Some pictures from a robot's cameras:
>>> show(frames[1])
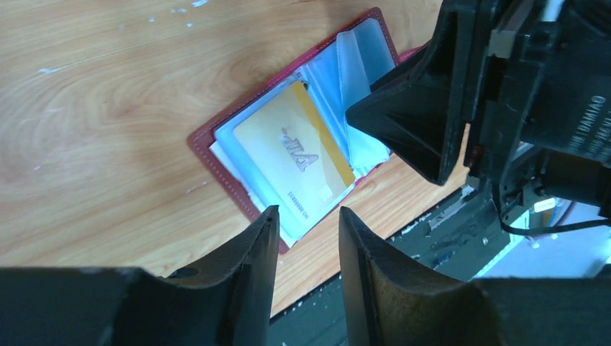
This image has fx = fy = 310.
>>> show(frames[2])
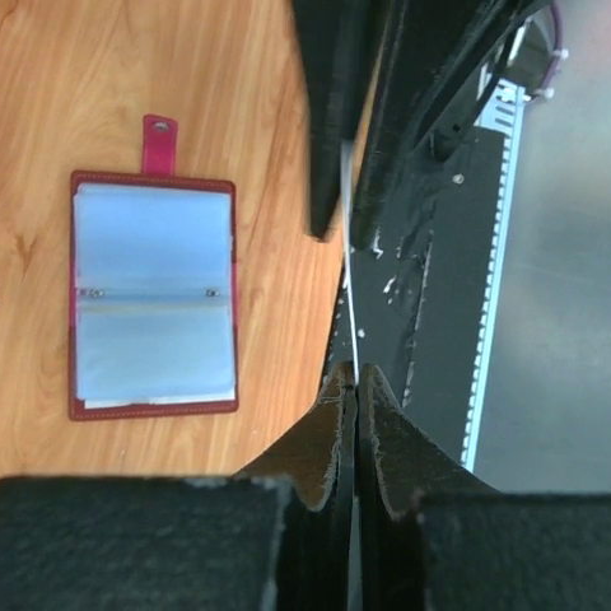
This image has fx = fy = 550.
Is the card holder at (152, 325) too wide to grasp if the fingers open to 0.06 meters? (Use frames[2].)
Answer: Yep
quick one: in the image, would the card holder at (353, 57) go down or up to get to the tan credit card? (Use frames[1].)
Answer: Down
